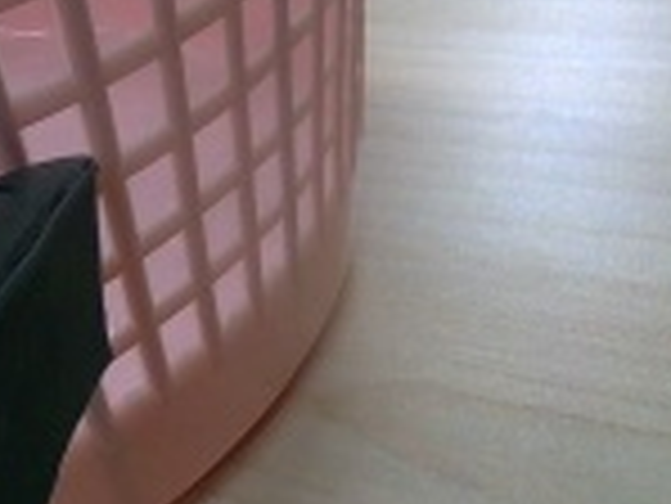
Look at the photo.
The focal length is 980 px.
Pixel 330,141 has a depth from the camera of 17.0 cm.
As far as I can tell, pixel 258,87 is 15.4 cm from the camera.
distance from pixel 258,87 to pixel 556,335 is roughly 7.8 cm
Pixel 24,420 sits 7.8 cm from the camera.
Relative to the camera, pixel 195,465 sits at a depth of 17.0 cm.
From where the picture was taken, pixel 556,335 is about 19.1 cm away.
Along the camera's viewing axis, pixel 87,488 is 14.9 cm out.
